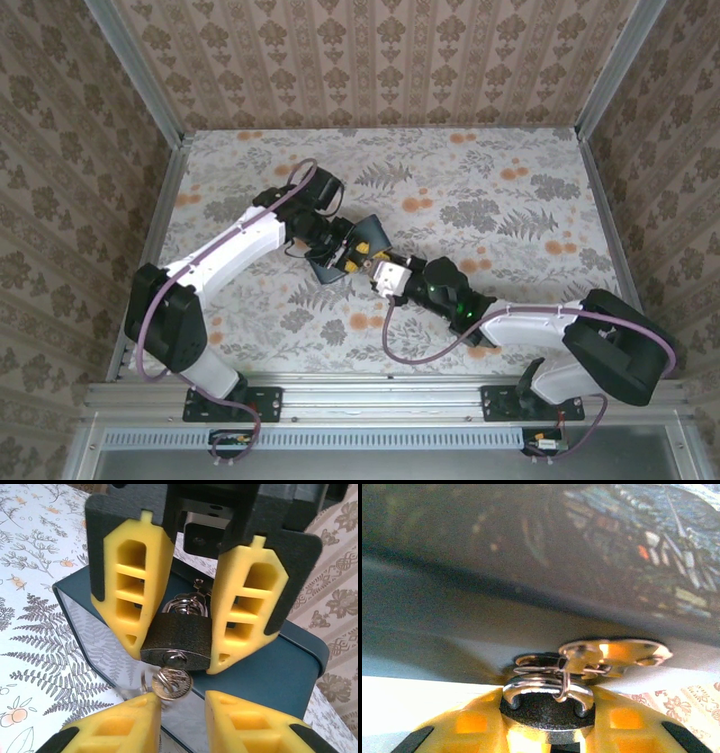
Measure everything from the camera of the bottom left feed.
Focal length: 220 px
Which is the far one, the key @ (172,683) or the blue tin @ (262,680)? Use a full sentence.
Of the key @ (172,683) and the blue tin @ (262,680), the one farther from the camera is the blue tin.

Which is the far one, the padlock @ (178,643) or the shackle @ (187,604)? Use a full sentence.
Of the padlock @ (178,643) and the shackle @ (187,604), the one farther from the camera is the shackle.

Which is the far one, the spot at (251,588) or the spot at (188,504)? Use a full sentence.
Of the spot at (251,588) and the spot at (188,504), the one farther from the camera is the spot at (188,504).

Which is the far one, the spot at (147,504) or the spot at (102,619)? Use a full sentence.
Of the spot at (147,504) and the spot at (102,619), the one farther from the camera is the spot at (102,619).

